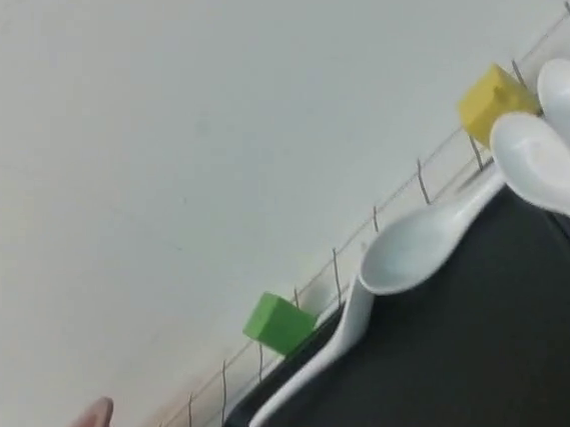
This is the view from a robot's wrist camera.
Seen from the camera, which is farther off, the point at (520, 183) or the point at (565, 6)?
point at (565, 6)

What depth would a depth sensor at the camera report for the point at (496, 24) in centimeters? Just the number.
60.7

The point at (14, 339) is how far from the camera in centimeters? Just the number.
77.1

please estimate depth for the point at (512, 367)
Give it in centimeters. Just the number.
43.4

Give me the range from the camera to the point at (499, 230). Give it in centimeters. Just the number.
51.2

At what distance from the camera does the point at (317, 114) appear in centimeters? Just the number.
64.6

